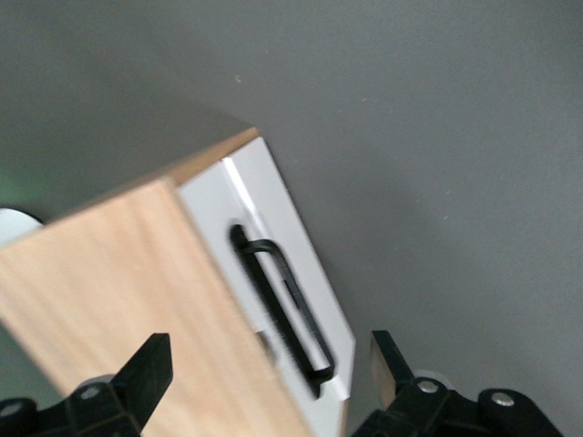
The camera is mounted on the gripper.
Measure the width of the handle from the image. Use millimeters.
35 millimeters.
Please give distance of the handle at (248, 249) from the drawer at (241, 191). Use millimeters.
61 millimeters.
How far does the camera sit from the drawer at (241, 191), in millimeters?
340 millimeters.
